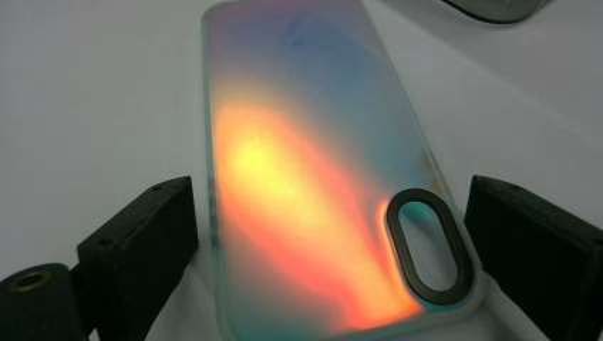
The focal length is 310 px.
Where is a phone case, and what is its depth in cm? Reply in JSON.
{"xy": [346, 264], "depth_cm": 9.6}
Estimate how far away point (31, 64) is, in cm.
14.0
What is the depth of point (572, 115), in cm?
11.8
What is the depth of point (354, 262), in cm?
9.6
